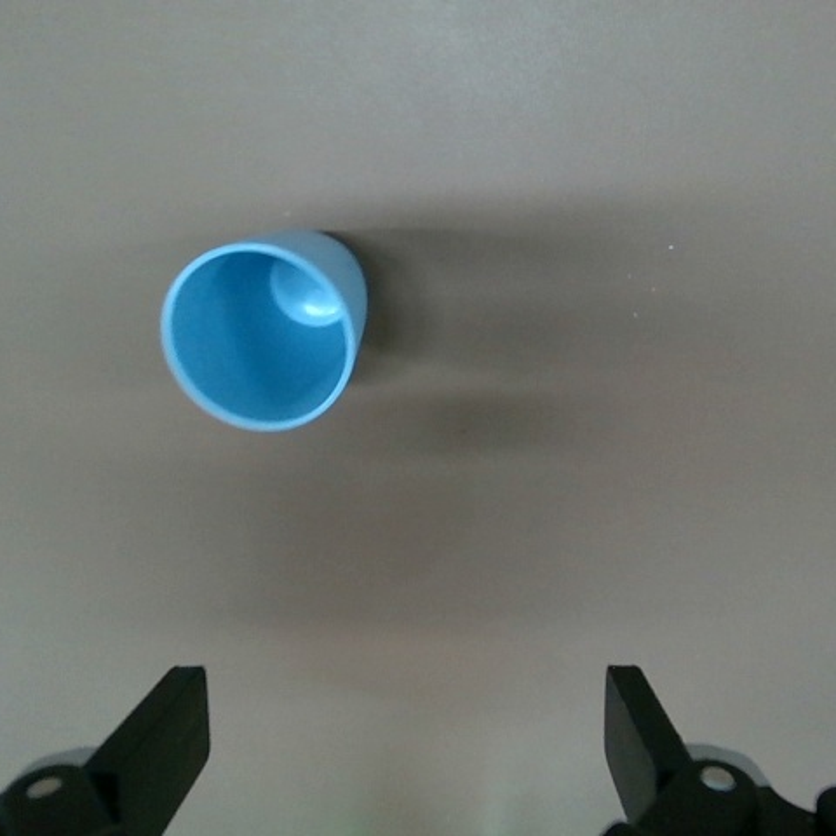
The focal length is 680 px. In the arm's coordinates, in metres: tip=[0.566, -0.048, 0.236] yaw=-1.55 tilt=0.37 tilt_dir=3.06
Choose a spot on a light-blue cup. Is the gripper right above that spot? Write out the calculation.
Light-blue cup: pixel (262, 323)
Where the gripper would land: (447, 347)
Error right in the picture ~ -0.096 m
Error up in the picture ~ 0.022 m
Picture right, in the arm's axes = (cos(yaw), sin(yaw)) = (cos(-1.55), sin(-1.55)) = (0.021, -1.000)
Picture up, in the arm's axes = (-sin(yaw), cos(yaw)) = (1.000, 0.021)
Move = error right * picture right + error up * picture up = -0.096 * (0.021, -1.000) + 0.022 * (1.000, 0.021) = (0.020, 0.096) m
New position = tip + move = (0.566, -0.048) + (0.020, 0.096) = (0.586, 0.048) m
Distance to move = sqrt(0.020**2 + 0.096**2) = 0.098 m
Lined up (within 0.02 m)? 0.098 >= 0.02, so no
